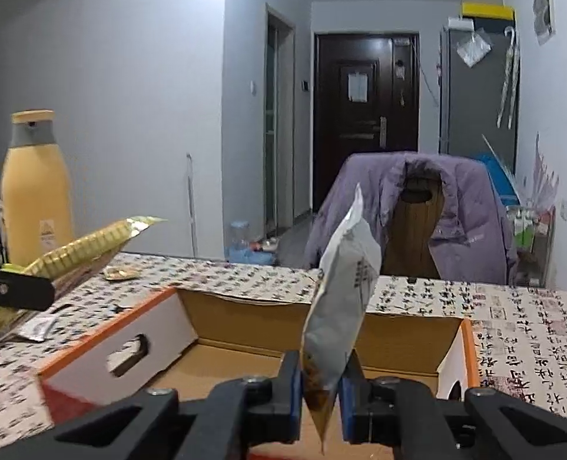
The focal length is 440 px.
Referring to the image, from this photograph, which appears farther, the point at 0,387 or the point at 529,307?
the point at 529,307

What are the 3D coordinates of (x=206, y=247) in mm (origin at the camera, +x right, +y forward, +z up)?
(-541, 3072, -124)

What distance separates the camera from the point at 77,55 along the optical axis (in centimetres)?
307.2

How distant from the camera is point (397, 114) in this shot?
4592 mm

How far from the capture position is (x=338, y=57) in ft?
15.218

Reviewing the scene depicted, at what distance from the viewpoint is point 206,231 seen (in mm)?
3049

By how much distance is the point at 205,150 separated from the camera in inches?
115.10

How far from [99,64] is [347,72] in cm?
271.5

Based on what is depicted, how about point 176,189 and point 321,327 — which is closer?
point 321,327

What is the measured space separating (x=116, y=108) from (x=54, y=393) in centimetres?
314.5

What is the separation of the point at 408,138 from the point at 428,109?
1.312 feet

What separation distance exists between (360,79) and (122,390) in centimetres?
472.9

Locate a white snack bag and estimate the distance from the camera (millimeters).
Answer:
[342, 297], 104 millimeters

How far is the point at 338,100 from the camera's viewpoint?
474.9cm

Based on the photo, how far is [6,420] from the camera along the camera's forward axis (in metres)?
0.332

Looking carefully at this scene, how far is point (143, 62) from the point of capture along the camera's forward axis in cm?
291.5

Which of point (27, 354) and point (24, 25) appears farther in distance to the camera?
point (24, 25)

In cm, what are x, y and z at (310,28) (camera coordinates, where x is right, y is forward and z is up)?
(27.0, 460.5, 229.2)
